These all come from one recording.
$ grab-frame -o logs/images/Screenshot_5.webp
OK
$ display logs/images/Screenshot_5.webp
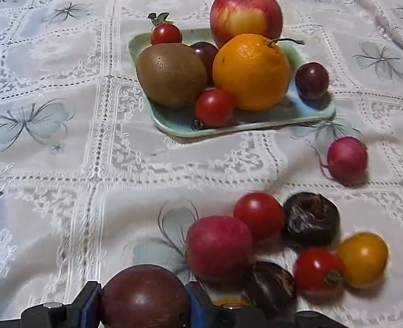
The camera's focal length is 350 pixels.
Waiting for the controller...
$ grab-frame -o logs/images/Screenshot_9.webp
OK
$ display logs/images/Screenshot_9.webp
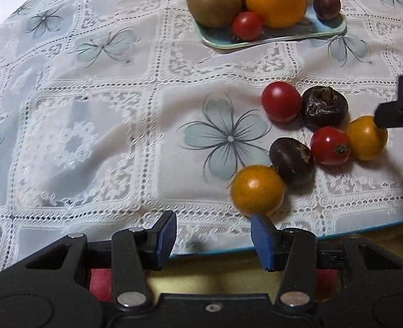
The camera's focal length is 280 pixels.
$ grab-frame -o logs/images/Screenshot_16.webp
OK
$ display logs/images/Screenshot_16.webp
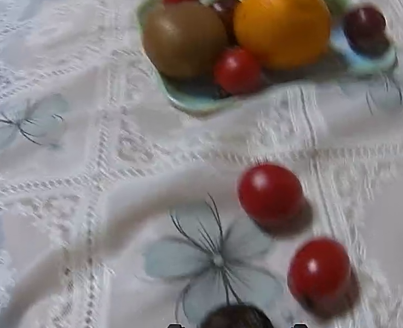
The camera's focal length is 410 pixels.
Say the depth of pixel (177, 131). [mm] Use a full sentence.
Pixel (177, 131) has a depth from the camera of 266 mm.
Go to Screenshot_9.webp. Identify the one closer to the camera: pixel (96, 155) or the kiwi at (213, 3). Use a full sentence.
Depth-wise, of pixel (96, 155) and the kiwi at (213, 3), the nearer is pixel (96, 155).
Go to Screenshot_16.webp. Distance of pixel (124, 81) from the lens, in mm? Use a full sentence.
The estimated depth of pixel (124, 81) from the camera is 296 mm.
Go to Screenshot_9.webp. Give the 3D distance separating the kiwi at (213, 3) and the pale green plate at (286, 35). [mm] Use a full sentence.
Between the kiwi at (213, 3) and the pale green plate at (286, 35), the distance is 90 mm.
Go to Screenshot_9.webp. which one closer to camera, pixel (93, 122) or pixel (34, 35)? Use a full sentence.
In the comparison between pixel (93, 122) and pixel (34, 35), the closer to the camera is pixel (93, 122).
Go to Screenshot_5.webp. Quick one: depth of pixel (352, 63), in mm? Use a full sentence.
The depth of pixel (352, 63) is 396 mm.
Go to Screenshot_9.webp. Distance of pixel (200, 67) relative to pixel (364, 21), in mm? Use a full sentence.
As the crow flies, pixel (364, 21) to pixel (200, 67) is 239 mm.
